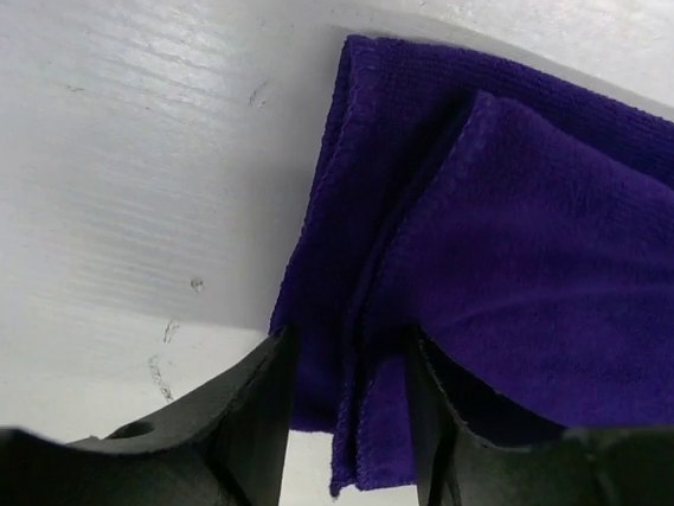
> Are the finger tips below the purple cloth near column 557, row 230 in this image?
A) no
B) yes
B) yes
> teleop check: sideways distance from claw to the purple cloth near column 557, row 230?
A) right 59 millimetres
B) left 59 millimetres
A) right 59 millimetres
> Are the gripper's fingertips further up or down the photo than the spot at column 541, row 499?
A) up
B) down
A) up
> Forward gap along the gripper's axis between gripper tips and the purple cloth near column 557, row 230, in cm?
0.9 centimetres
